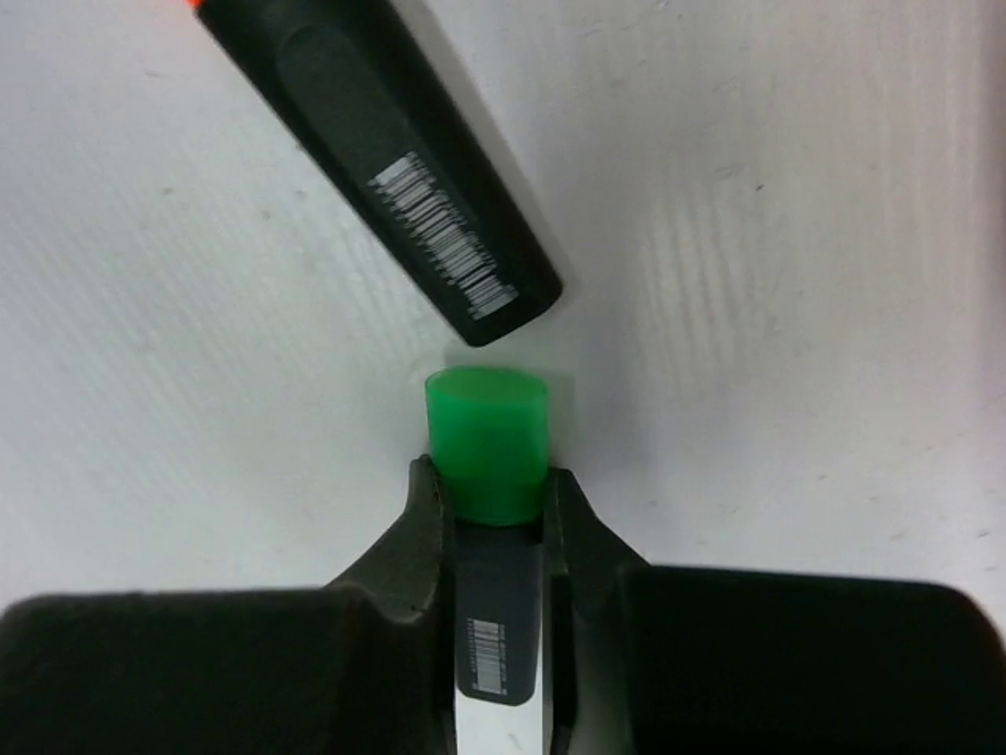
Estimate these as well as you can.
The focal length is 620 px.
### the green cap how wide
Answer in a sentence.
That'd be about 2.5 centimetres.

